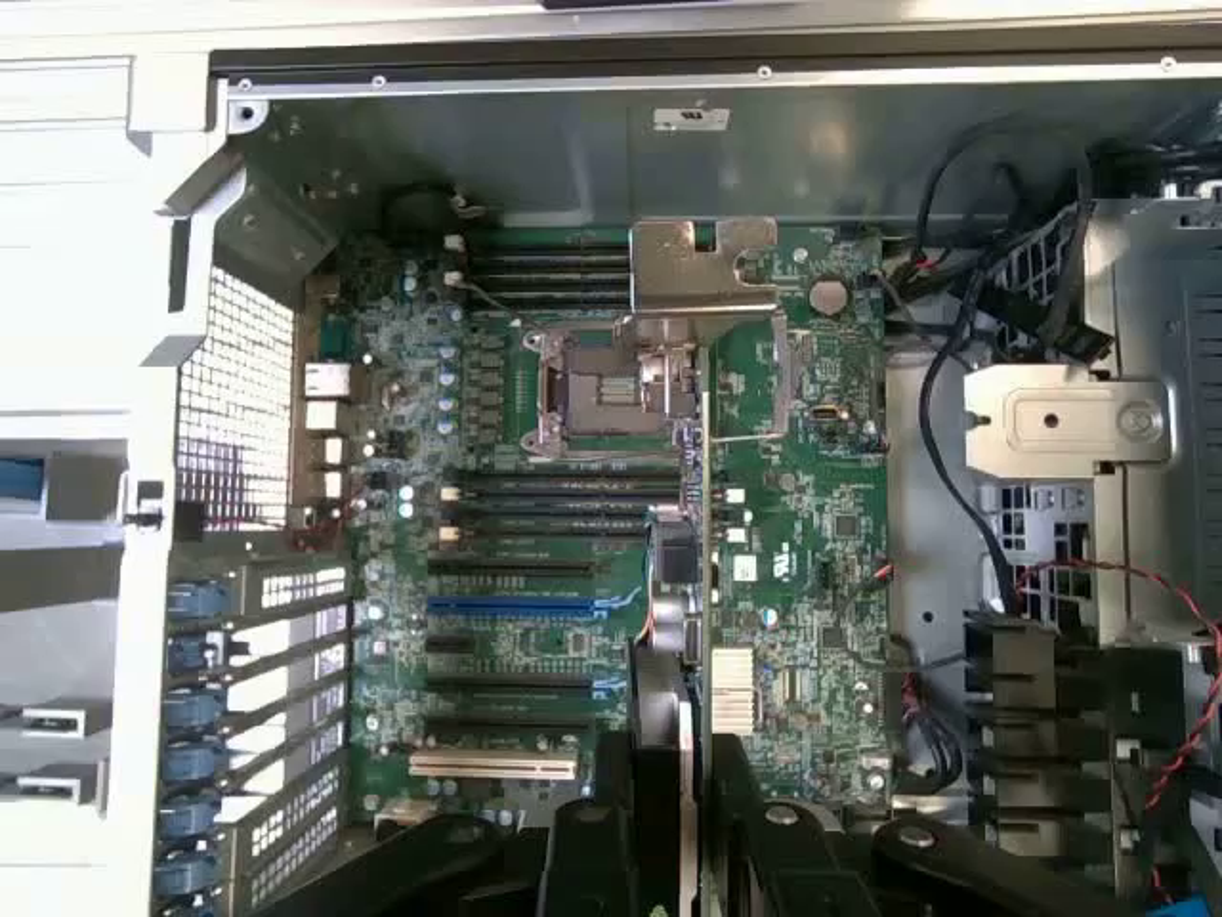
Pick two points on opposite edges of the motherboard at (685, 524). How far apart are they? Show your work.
Physical span ~ 28.8 cm
Edges: (344, 530), (884, 522)
Span in pixels = sqrt((884 - 344)**2 + (530 - 522)**2) = 540 px
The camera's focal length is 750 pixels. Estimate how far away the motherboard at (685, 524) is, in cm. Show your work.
Depth = focal length * physical span / span in pixels = 750 * 28.8 / 540 = 40.0 cm
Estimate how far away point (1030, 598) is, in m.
0.355
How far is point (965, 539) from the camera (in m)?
0.394
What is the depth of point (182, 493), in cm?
27.0
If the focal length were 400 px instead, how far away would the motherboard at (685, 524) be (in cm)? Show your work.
Depth = focal length * physical span / span in pixels = 400 * 28.8 / 540 = 21.3 cm
